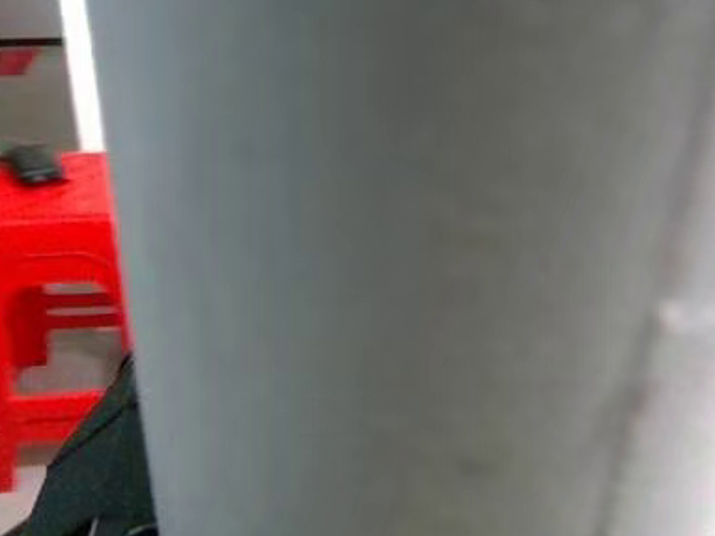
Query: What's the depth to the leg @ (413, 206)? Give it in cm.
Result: Maybe 4.5 centimetres.
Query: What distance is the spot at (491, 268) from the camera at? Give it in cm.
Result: It's roughly 4.6 centimetres from the lens.
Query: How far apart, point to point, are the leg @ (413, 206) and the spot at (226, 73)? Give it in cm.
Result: Roughly 1.4 centimetres.
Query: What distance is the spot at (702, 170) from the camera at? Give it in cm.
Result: Close to 4.5 centimetres.
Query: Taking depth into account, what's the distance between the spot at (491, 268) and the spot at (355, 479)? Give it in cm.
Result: Around 1.9 centimetres.
